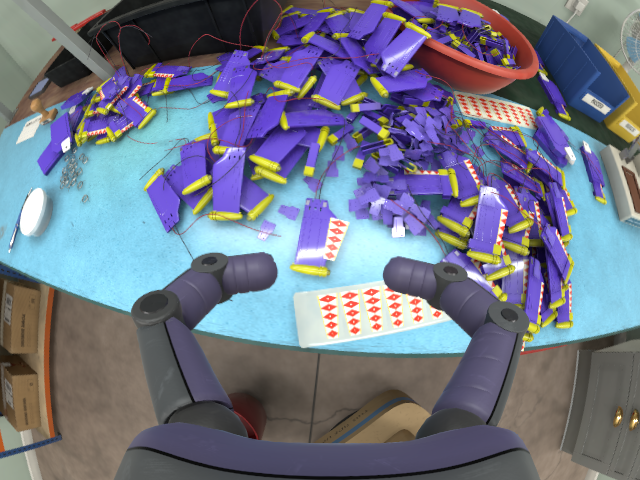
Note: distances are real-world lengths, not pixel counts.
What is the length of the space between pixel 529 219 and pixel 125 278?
494 mm

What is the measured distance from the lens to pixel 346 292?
269 mm

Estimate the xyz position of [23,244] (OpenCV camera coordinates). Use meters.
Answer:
(-0.558, 0.008, 0.286)

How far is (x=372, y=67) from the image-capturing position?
1.056 feet

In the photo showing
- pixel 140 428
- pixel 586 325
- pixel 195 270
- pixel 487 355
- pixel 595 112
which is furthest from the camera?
pixel 140 428

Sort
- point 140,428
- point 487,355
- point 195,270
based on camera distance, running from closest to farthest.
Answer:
point 487,355 → point 195,270 → point 140,428

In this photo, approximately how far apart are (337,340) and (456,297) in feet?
0.601

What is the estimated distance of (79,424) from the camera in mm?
795

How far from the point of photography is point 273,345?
0.841 ft

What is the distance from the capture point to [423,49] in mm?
296

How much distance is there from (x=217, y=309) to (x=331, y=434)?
855 millimetres

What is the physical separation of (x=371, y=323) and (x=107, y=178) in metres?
0.418

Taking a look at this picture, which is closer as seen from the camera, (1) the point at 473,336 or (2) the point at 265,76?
(1) the point at 473,336

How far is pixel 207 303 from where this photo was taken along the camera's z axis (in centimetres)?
9.7

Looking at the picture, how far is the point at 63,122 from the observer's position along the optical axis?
31.2cm

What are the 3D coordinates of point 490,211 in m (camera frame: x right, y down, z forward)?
(0.185, -0.031, 0.253)

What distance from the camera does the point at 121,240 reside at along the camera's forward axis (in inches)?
11.28

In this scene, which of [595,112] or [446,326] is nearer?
[446,326]

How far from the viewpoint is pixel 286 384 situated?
92.0 centimetres

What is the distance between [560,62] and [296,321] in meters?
0.776

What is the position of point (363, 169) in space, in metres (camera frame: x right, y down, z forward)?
(0.051, -0.083, 0.309)

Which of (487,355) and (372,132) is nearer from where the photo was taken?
(487,355)

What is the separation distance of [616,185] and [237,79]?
2.339ft
